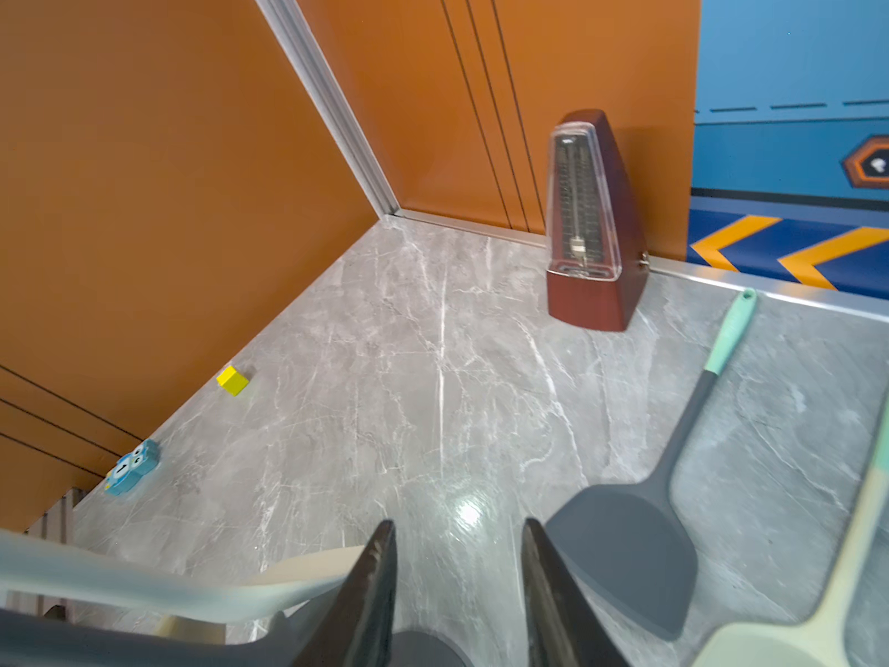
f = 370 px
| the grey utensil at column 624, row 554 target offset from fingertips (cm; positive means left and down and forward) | [-11.6, 16.5, 10.7] |
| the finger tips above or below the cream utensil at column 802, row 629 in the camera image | above |
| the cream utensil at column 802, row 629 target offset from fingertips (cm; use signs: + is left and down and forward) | [-20.7, 16.7, 6.5] |
